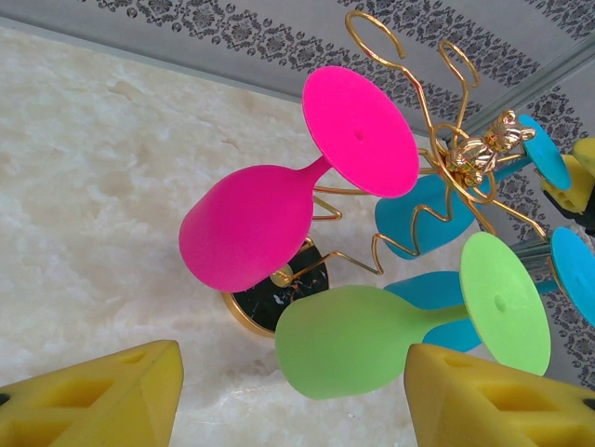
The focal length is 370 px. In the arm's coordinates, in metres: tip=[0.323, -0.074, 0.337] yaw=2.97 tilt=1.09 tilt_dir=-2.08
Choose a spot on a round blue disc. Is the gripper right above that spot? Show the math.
Round blue disc: pixel (542, 149)
Going straight down, the gripper lands at: (104, 416)
Gap right in the picture ~ 0.251 m
Gap up in the picture ~ 0.199 m
Picture right, in the arm's axes = (cos(yaw), sin(yaw)) = (cos(2.97), sin(2.97)) = (-0.985, 0.171)
Picture up, in the arm's axes = (-sin(yaw), cos(yaw)) = (-0.171, -0.985)
Move = gap right * picture right + gap up * picture up = 0.251 * (-0.985, 0.171) + 0.199 * (-0.171, -0.985) = (-0.281, -0.153) m
New position = tip + move = (0.323, -0.074) + (-0.281, -0.153) = (0.042, -0.227) m
Length of the move = sqrt((-0.281)**2 + (-0.153)**2) = 0.320 m
Lined up (within 0.02 m)? 0.320 >= 0.02, so no
